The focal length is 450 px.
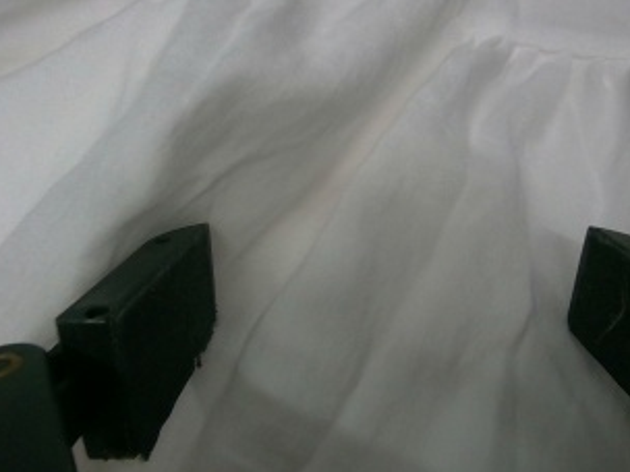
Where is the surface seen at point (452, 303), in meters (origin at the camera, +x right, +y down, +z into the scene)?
(0.030, 0.015, 0.095)

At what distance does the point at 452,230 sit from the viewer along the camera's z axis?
10.5 cm

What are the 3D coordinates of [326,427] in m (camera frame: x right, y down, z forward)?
(0.002, 0.037, 0.088)

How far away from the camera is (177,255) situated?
0.277ft

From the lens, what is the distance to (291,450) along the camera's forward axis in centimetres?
8.7

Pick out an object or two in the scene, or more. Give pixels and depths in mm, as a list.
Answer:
- cloth [376,241]: 104 mm

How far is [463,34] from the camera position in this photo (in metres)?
0.147

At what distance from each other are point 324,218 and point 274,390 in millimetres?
43

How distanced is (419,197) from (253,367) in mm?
55

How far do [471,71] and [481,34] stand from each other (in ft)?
0.072

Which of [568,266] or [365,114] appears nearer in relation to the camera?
[568,266]

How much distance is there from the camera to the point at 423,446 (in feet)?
0.280

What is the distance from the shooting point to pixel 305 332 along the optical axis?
0.095m

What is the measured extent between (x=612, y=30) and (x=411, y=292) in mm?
121

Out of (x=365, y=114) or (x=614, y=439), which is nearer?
(x=614, y=439)

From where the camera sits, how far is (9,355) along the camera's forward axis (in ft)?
0.210

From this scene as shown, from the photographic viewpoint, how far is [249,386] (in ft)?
0.301
